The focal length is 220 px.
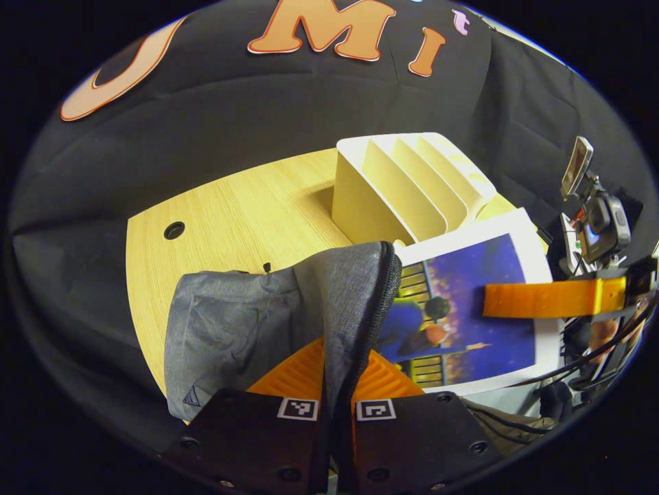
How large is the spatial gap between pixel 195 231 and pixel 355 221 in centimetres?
37.5

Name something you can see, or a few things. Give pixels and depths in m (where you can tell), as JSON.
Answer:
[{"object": "blue picture cover", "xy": [474, 311]}, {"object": "white bookshelf", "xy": [410, 182], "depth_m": 0.359}, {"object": "wooden table", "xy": [239, 206], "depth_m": 0.515}, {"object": "grey schoolbag", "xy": [239, 323], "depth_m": 0.304}]

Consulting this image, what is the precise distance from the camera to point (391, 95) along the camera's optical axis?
522 mm

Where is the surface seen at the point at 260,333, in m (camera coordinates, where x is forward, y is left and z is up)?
(0.299, 0.105, -0.147)

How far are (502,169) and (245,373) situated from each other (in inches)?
49.19

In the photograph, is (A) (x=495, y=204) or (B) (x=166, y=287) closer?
(B) (x=166, y=287)

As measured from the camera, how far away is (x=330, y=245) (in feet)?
1.522

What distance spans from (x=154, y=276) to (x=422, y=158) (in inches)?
26.03

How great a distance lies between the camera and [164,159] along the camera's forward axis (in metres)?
0.391

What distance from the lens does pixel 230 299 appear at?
1.062ft

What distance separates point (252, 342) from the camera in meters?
0.289

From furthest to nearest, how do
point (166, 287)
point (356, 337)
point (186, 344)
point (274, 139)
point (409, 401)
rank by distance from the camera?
point (274, 139) → point (166, 287) → point (186, 344) → point (356, 337) → point (409, 401)

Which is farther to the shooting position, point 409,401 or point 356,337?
point 356,337

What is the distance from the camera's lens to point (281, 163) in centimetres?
63.9

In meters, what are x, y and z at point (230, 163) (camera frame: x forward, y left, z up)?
(0.542, 0.284, 0.271)

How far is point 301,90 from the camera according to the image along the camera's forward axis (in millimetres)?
421

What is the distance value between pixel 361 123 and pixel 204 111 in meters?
0.492

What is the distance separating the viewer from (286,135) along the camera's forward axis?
1.800 ft
